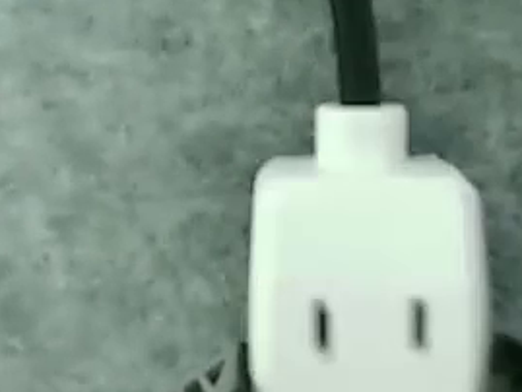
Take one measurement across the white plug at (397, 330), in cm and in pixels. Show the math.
Physical span ≈ 3.0 cm
Opposite edges: (249, 330), (488, 330)
Span in the image = 488 - 249 = 239 px
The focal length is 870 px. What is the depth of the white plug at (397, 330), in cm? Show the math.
Depth = focal length · physical span / span in the image = 870 · 3.0 / 239 = 10.9 cm
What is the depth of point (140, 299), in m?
0.123
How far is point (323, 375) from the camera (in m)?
0.108
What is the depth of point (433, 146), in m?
0.123
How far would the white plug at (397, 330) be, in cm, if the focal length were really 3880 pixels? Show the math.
Depth = focal length · physical span / span in the image = 3880 · 3.0 / 239 = 48.7 cm
